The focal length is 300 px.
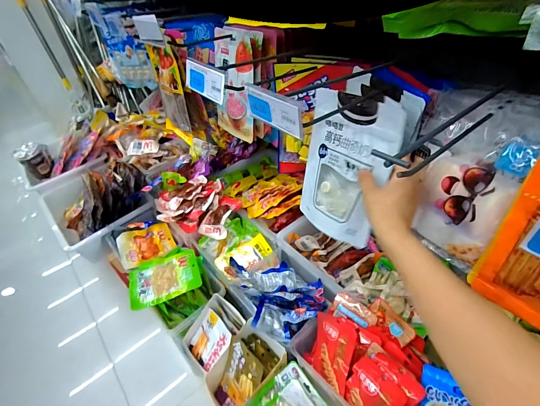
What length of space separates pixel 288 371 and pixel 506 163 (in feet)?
1.591

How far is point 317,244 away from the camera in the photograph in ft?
2.393

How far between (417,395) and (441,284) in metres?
0.252

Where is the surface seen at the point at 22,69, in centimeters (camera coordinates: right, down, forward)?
(-125.3, -67.3, 152.5)

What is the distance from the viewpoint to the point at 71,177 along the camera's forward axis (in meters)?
1.073

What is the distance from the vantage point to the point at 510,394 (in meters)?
0.220

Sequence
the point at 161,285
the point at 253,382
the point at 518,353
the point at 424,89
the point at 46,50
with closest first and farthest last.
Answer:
the point at 518,353, the point at 424,89, the point at 253,382, the point at 161,285, the point at 46,50

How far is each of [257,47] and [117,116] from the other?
903 millimetres

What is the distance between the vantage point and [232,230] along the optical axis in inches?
31.08

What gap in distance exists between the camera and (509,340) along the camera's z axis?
9.21 inches

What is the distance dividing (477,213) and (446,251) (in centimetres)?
9.2

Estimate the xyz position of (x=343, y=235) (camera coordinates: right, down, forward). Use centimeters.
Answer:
(12.4, 5.6, 51.4)

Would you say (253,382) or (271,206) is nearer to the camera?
(253,382)

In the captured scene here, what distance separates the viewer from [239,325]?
62.1 centimetres

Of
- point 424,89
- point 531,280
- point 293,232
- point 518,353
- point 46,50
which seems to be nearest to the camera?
point 518,353

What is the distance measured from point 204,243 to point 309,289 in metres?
0.293

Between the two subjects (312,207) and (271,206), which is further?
(271,206)

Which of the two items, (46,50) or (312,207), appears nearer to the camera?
(312,207)

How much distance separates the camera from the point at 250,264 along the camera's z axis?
0.746 m

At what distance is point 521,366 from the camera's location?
0.221 m

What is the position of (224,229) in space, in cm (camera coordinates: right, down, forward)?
(-11.3, 6.5, 74.9)

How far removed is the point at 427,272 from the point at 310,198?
0.282m

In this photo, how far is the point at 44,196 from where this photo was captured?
1019 millimetres
